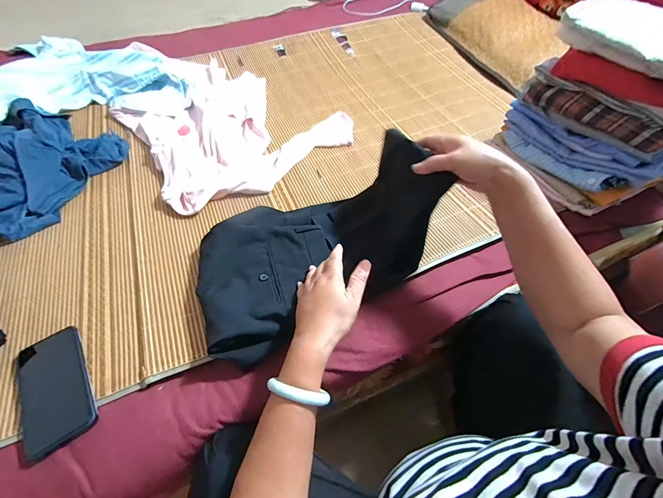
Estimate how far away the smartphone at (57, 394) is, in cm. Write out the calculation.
Edges: (57, 332), (57, 449)
Actual size across the line of sight ≈ 15.7 cm
Apparent size = 449 - 332 = 117 px
Focal length ≈ 300 px
Depth = focal length * actual size / apparent size = 300 * 15.7 / 117 = 40.3 cm
